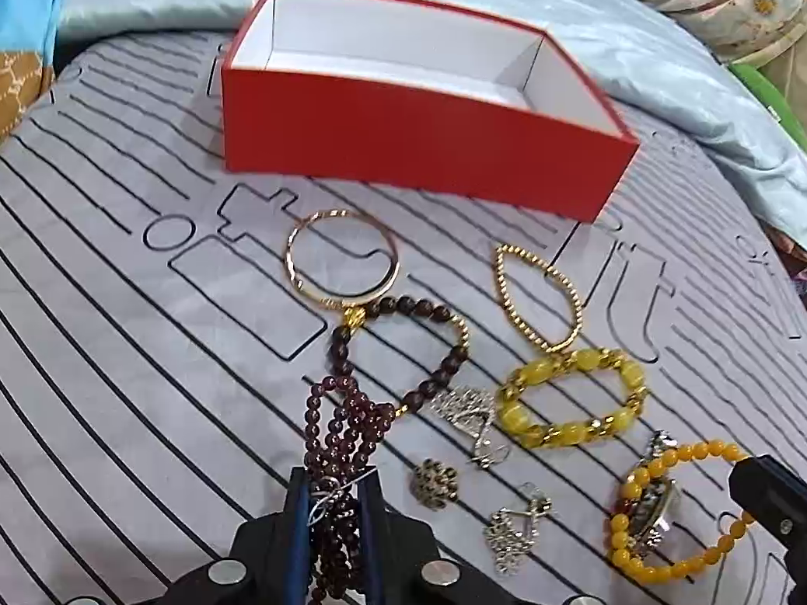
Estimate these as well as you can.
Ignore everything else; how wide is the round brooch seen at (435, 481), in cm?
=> 1.8 centimetres
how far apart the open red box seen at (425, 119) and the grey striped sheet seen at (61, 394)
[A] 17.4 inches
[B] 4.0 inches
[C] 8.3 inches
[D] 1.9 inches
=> C
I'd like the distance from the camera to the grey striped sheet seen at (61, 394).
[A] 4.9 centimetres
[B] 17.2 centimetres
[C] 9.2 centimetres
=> B
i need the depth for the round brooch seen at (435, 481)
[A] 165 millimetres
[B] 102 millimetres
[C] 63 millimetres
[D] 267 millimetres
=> A
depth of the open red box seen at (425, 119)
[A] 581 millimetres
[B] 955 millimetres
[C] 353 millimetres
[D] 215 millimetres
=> D
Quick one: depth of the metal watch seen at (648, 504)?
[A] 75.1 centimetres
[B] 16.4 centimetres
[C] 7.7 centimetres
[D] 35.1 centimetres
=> B
